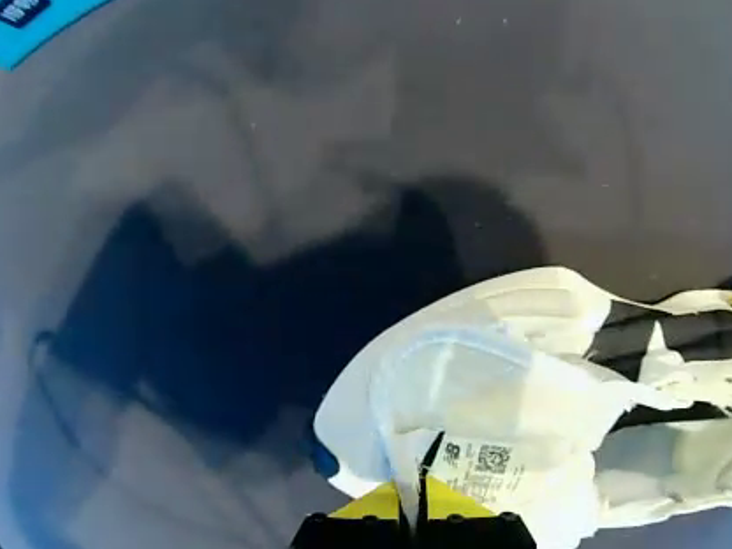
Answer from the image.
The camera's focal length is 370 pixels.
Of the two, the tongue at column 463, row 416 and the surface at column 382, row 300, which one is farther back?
The surface at column 382, row 300
